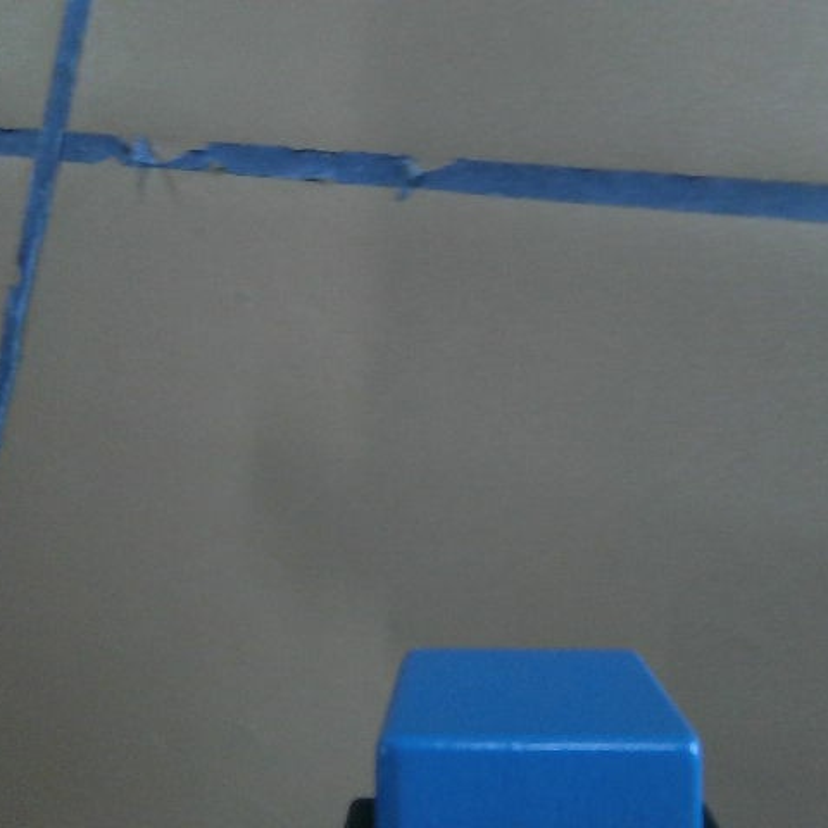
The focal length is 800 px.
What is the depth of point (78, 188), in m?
0.259
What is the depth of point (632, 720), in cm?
12.6
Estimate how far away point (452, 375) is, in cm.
22.3
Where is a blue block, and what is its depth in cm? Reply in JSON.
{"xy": [497, 737], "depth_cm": 11.8}
